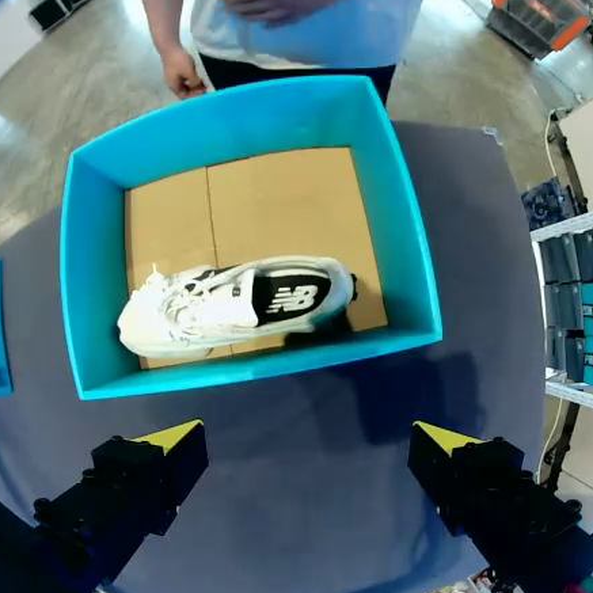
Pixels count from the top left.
Would moving the shoe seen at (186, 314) left or right bring it to the horizontal centre of the image?
Answer:
right
The teal shoebox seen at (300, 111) is the goal: which vertical direction on screen gets the shoe there?
Answer:
up
Pretend the robot grabs the teal shoebox and brings it to the shoe. Does the gripper carry it left or right in the frame?
Answer:
left
I'm curious, is the shoe narrower than 2 inches?
Answer:
no
